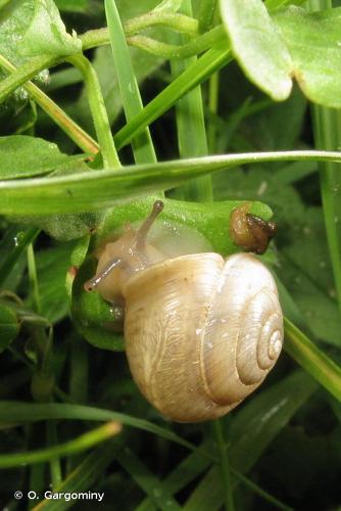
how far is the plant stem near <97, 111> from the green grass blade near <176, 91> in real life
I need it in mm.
6 mm
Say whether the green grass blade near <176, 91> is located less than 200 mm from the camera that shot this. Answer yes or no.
yes
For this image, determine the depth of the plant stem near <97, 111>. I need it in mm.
85 mm
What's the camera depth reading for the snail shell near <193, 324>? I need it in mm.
91 mm
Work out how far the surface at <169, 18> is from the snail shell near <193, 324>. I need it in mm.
24 mm
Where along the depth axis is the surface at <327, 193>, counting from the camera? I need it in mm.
98 mm
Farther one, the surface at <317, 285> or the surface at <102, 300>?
the surface at <317, 285>
